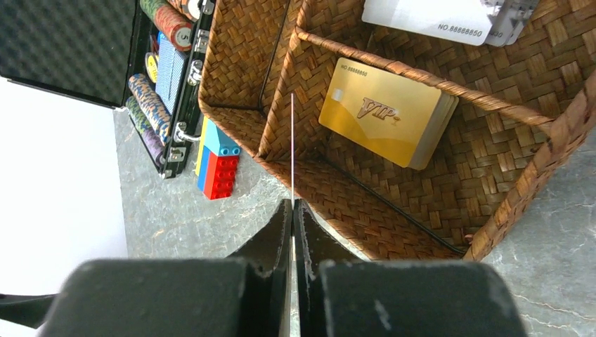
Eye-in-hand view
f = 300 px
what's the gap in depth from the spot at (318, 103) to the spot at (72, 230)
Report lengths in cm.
55.8 centimetres

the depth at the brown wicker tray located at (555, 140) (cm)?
10.9 centimetres

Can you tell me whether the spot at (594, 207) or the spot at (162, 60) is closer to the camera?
The spot at (594, 207)

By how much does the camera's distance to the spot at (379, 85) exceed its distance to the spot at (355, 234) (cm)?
3.1 centimetres

